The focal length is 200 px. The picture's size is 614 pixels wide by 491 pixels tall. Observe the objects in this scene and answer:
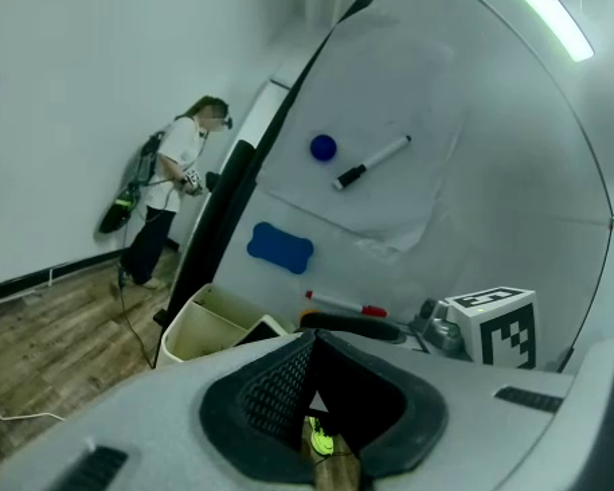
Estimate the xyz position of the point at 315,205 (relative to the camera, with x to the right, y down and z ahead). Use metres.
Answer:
(0.009, -0.046, 0.227)

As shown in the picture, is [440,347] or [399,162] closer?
[440,347]

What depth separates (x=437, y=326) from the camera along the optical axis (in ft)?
0.491

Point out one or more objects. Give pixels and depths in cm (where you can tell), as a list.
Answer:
- box [207,324]: 19.3 cm
- person [175,189]

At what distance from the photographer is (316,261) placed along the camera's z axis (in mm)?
240

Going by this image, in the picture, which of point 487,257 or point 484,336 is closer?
point 484,336

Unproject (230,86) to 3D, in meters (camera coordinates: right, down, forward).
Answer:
(-0.813, -1.658, 1.707)

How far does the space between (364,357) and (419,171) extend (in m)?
0.232

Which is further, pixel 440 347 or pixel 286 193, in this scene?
pixel 286 193

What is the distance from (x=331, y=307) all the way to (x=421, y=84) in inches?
12.42

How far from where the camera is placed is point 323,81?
199mm

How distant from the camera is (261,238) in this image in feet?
0.731

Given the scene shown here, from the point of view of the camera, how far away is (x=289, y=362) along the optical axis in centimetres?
8.4

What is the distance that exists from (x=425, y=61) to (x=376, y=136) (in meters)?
0.141

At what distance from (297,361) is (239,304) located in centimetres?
17.4

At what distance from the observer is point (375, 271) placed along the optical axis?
0.802ft

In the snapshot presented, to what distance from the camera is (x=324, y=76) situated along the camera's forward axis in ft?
0.648

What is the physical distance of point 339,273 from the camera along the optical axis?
24.3 centimetres
